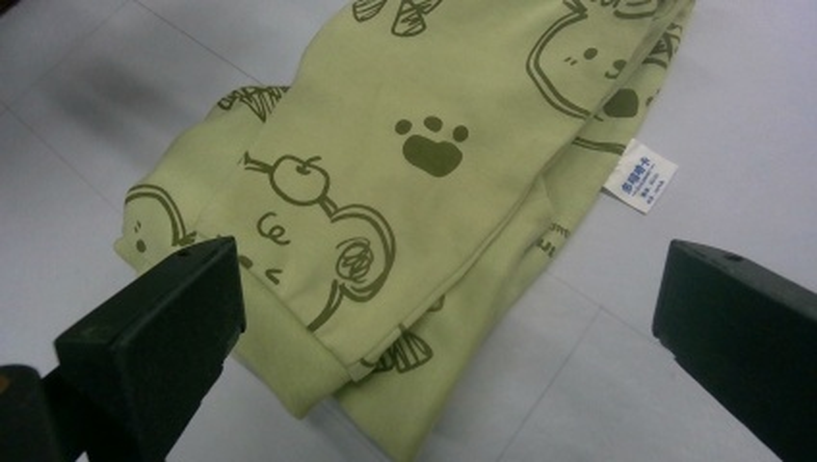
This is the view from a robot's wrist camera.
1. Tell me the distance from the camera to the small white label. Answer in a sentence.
Looking through the camera, the small white label is about 168 mm away.
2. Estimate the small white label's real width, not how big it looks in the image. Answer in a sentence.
The real-world width of the small white label is close to 19 mm.
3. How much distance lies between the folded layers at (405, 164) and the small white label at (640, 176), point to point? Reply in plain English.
Straight-line distance, the folded layers to the small white label: 96 mm.
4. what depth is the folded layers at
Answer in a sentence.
The range from the camera to the folded layers is 156 mm.
